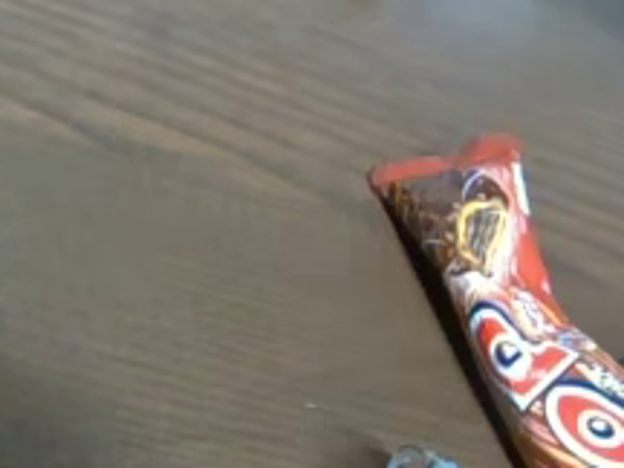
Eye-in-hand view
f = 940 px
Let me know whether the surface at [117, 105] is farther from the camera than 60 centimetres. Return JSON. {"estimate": false}
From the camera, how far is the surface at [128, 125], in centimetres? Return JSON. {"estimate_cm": 30.9}
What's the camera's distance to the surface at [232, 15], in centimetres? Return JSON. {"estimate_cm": 37.7}
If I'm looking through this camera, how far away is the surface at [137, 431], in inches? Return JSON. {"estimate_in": 9.4}
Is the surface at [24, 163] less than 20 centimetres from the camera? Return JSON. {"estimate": false}
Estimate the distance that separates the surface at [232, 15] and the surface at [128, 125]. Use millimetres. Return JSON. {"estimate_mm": 89}
